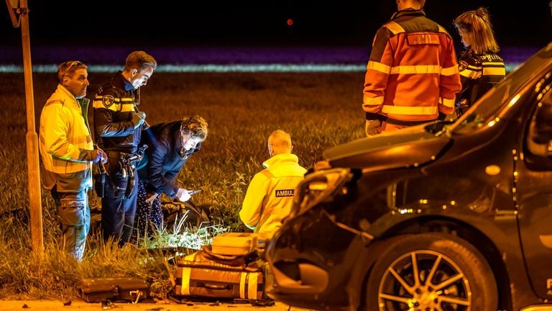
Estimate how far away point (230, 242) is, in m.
12.781
